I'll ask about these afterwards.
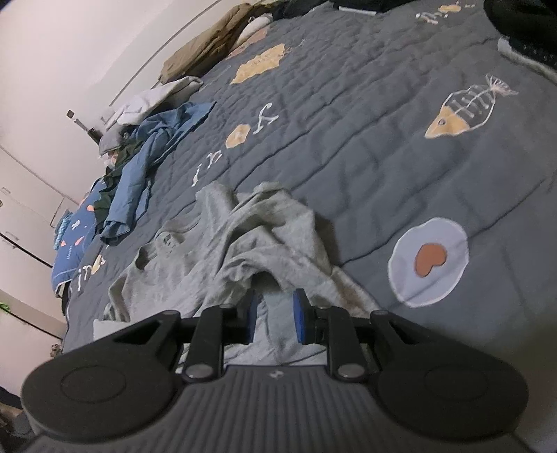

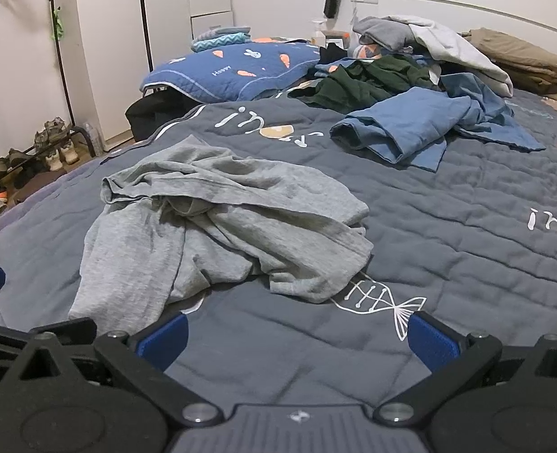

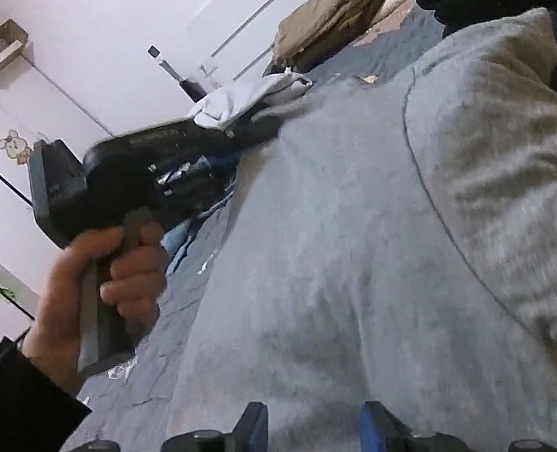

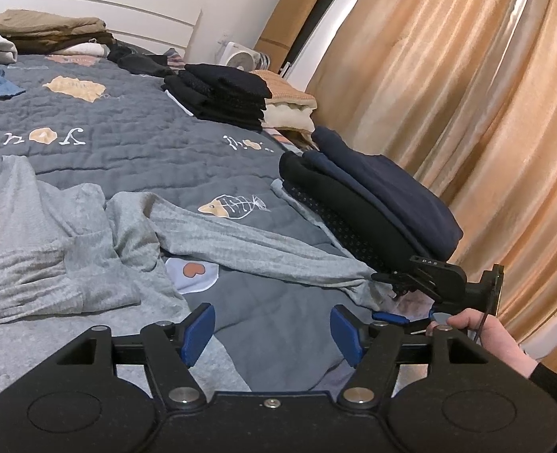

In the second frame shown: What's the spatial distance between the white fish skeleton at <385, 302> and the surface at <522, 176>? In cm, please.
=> 39.0 cm
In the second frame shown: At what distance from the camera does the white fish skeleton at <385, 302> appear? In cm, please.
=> 29.1 cm
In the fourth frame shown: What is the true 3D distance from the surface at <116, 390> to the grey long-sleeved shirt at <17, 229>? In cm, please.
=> 27.3 cm
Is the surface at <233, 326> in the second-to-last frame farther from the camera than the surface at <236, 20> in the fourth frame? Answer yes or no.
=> no
